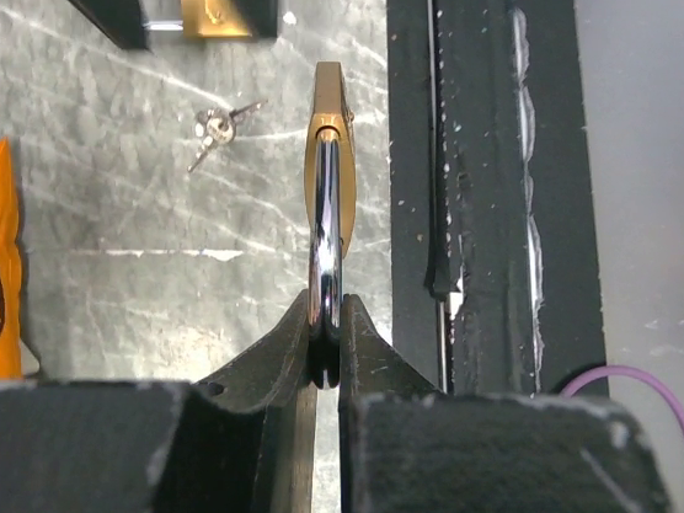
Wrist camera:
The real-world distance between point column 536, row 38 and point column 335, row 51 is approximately 159 mm.
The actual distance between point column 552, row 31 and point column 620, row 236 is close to 169 mm.
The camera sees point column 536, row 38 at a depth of 366 mm.
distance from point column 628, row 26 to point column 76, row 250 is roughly 448 mm
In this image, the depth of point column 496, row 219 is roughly 349 mm.
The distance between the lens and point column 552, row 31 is 369 mm.
